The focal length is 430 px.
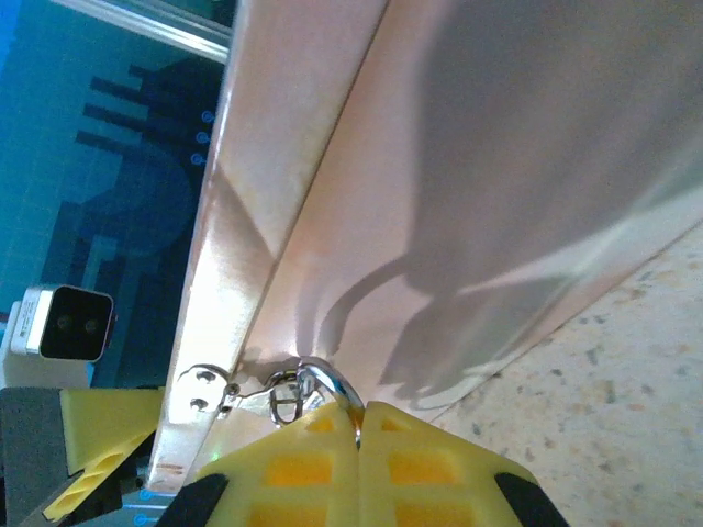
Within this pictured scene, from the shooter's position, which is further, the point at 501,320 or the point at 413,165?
the point at 501,320

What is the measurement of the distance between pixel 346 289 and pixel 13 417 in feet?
0.599

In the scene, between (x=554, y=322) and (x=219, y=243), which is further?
(x=554, y=322)

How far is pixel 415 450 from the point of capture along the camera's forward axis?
7.1cm

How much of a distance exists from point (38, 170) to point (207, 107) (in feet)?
0.864

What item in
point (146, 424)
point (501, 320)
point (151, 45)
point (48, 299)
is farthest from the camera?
point (151, 45)

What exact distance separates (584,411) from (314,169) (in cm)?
7.8

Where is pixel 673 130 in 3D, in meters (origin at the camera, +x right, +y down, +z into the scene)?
(0.046, -0.020, 0.061)

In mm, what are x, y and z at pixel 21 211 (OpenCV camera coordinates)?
(-474, -81, 607)

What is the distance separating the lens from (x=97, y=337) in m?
0.263

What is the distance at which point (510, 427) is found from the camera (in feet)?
0.365

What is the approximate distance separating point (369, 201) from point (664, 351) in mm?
63

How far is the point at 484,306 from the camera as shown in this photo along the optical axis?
0.306ft

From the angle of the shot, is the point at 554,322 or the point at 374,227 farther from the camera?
the point at 554,322

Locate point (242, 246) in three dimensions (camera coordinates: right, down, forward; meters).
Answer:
(-0.018, -0.004, 0.071)

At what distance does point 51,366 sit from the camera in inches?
9.64

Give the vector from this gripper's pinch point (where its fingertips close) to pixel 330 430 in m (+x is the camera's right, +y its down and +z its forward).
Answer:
(-0.006, -0.004, -0.014)

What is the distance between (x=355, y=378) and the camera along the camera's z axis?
0.117 meters

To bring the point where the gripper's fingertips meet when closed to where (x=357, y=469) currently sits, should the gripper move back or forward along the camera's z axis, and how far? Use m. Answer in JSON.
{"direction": "back", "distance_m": 0.028}

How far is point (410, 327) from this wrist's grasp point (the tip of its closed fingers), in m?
0.025

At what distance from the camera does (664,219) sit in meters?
0.075

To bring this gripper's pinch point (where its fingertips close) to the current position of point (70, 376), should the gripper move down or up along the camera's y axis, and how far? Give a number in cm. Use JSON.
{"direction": "down", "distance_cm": 3.0}

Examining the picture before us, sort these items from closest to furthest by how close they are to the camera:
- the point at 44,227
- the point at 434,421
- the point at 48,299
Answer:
the point at 434,421, the point at 48,299, the point at 44,227

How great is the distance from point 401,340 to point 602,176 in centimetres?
5.5

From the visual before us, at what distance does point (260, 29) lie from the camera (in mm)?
45

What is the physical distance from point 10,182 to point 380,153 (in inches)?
29.12

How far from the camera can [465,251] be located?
0.079 metres
